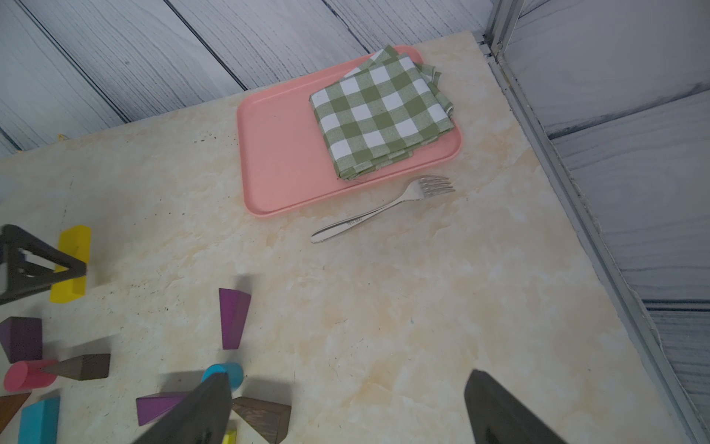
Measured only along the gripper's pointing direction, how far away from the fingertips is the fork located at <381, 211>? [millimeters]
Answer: 236 mm
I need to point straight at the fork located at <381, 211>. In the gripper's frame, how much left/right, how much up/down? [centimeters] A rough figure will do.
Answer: right: 4 cm, down: 3 cm
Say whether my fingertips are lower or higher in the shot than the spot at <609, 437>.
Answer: higher
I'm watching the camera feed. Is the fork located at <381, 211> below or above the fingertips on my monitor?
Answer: above
